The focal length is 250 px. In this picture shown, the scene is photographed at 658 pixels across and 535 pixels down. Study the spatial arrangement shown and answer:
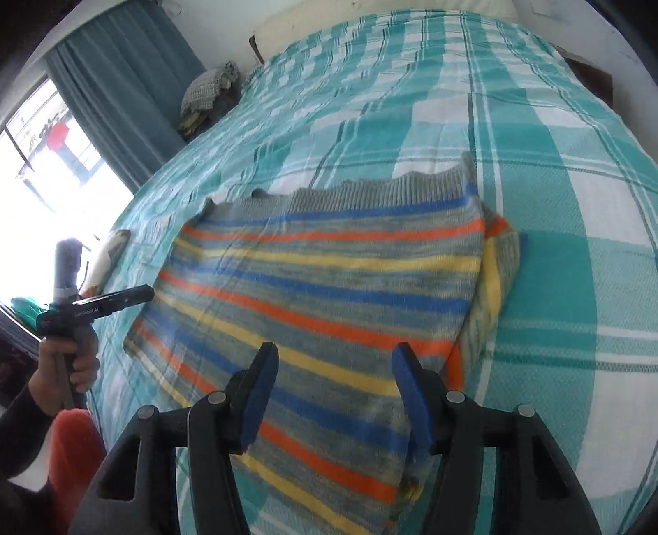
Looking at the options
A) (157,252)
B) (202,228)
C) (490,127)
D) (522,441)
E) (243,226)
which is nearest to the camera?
(522,441)

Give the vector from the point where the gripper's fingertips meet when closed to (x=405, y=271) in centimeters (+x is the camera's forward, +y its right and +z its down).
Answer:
(2.9, 4.5, -4.3)

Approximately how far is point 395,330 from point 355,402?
1.87 inches

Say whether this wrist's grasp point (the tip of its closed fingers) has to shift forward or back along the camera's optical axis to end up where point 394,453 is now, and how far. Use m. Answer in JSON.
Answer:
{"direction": "back", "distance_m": 0.024}

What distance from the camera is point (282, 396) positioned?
149 mm

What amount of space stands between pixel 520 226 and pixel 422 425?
14.6 cm

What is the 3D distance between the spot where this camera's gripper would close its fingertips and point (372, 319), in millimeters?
36

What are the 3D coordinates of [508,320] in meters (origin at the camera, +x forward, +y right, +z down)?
(0.116, 0.098, 0.022)

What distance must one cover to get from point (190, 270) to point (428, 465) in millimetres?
316

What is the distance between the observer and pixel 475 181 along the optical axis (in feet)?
0.542

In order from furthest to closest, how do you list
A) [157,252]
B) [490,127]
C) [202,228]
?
[157,252] > [202,228] > [490,127]

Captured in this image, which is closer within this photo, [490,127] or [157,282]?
[490,127]

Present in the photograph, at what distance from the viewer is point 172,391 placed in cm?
19.1

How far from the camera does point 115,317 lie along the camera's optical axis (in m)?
0.351

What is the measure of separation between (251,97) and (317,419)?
1676 mm

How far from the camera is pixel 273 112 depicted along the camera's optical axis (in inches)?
25.53

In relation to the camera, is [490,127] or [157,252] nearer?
[490,127]

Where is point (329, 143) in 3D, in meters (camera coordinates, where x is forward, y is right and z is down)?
(0.294, -0.004, -0.180)

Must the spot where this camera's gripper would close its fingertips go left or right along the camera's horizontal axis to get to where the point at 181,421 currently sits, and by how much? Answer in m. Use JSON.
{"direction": "left", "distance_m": 0.050}

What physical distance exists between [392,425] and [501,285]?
95 millimetres

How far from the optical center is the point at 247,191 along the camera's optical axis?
13.07 inches

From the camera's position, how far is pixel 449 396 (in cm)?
7.1

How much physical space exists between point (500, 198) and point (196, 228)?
1.239 ft

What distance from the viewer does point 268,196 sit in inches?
11.45

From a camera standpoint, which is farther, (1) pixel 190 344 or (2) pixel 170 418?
(1) pixel 190 344

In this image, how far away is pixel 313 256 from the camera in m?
0.202

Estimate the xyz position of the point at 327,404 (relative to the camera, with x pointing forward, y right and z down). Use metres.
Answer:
(0.136, -0.003, 0.071)
